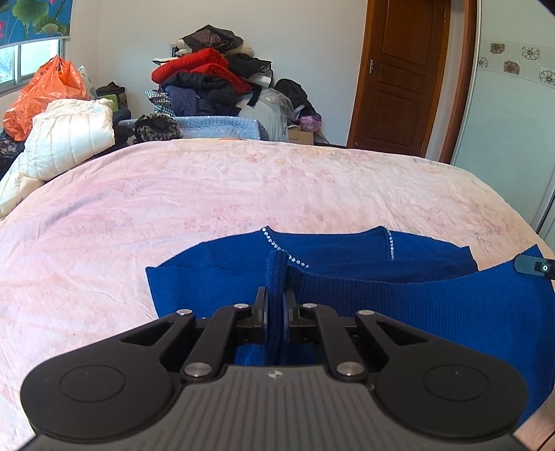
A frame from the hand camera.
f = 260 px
The direct distance between the pale pink floral bedspread @ column 208, row 194 and the point at column 249, row 78 works out to 162 cm.
In camera coordinates, the sparkly beaded neckline @ column 392, row 245 has a depth of 37 cm.
In this image, the depth of the pale pink floral bedspread @ column 208, row 194 is roughly 44 cm.
The estimated depth of the point at column 294, row 150 from the camera is 68 cm.
Judging by eye, the point at column 73, row 94 is 62 cm from the camera.
